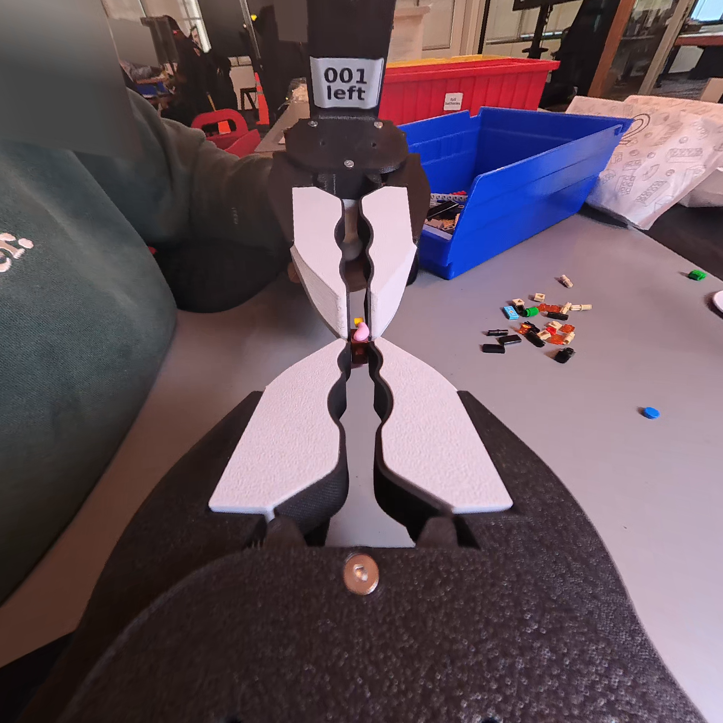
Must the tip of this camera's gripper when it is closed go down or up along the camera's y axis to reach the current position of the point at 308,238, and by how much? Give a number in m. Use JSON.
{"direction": "up", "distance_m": 0.054}

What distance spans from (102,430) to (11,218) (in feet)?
0.42

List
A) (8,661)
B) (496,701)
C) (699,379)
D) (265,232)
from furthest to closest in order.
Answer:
(265,232) → (699,379) → (8,661) → (496,701)

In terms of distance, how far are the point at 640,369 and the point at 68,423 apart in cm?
37.9

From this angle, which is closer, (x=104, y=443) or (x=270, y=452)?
(x=270, y=452)

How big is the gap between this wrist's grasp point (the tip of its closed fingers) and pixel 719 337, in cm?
30.5

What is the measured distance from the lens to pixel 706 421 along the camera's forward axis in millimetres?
194

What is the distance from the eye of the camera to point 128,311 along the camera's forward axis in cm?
22.4

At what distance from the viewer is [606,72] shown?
8.444ft

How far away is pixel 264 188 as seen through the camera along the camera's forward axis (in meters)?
0.33

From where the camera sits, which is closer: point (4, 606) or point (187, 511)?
point (187, 511)

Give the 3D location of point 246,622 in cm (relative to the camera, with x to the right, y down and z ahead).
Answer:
(-1.7, 3.8, 4.4)

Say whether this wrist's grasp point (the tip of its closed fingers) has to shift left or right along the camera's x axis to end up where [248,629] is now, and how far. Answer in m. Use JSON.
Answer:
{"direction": "left", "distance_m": 0.016}

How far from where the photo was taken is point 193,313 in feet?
1.02

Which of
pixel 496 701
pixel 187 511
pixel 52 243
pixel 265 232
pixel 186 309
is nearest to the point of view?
pixel 496 701

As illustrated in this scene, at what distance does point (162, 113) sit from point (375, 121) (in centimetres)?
449.6

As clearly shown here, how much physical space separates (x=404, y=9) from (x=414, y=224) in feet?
4.76

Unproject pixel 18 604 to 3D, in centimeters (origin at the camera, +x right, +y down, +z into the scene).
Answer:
(-16.7, 11.9, 14.8)

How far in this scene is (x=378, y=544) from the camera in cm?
15.8

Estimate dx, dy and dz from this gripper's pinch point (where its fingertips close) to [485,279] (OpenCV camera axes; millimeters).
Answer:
(131, -79, 177)

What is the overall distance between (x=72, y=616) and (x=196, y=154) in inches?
15.99

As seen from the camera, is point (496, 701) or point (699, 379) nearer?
point (496, 701)

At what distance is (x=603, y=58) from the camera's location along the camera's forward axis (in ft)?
8.03

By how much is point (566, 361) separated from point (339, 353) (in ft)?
0.68

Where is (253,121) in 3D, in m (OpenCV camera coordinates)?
(-1.675, -3.727, 4.709)

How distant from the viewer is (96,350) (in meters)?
0.19

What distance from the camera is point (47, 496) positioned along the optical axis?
0.517 feet
